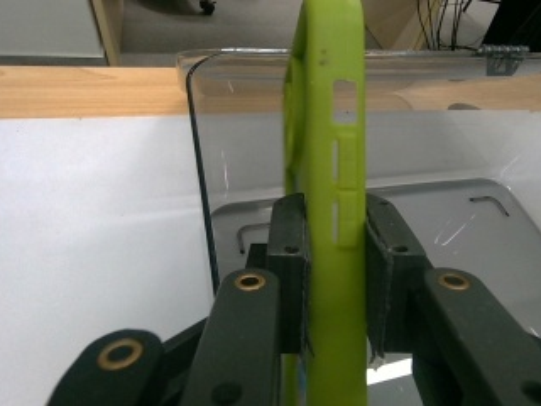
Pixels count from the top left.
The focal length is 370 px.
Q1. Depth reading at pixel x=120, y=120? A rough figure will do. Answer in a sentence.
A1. Pixel x=120, y=120 appears at a camera distance of 26 centimetres.

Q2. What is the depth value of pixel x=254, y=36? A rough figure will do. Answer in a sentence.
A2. By my estimate, pixel x=254, y=36 is 162 centimetres from the camera.

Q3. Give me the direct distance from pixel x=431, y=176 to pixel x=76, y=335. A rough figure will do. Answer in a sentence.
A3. Between pixel x=431, y=176 and pixel x=76, y=335, the distance is 24 centimetres.

